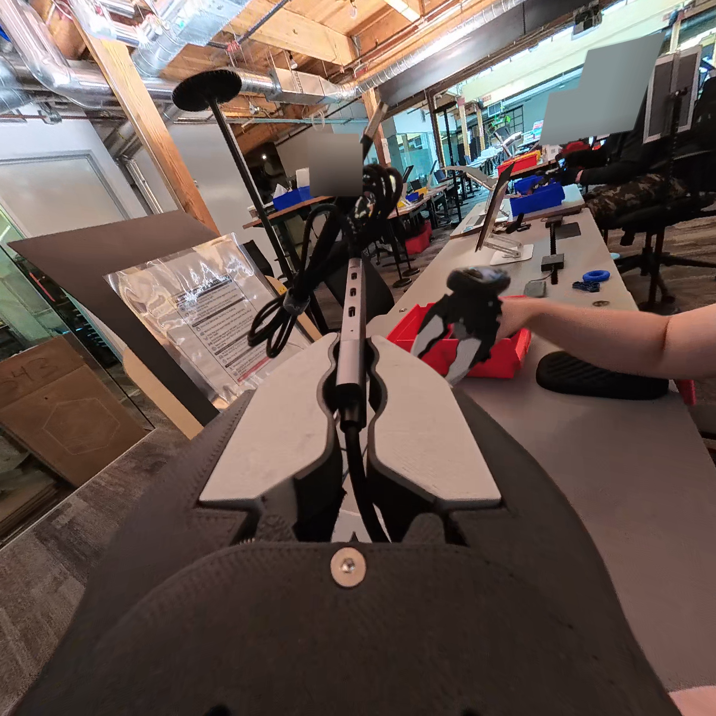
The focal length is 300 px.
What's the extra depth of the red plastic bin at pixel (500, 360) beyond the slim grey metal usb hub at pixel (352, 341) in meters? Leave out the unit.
0.49

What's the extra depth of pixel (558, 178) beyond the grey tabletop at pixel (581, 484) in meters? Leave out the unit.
1.81

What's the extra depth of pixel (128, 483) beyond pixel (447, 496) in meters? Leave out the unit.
1.94

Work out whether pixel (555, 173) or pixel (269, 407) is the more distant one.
pixel (555, 173)

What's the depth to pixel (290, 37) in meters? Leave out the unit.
3.96

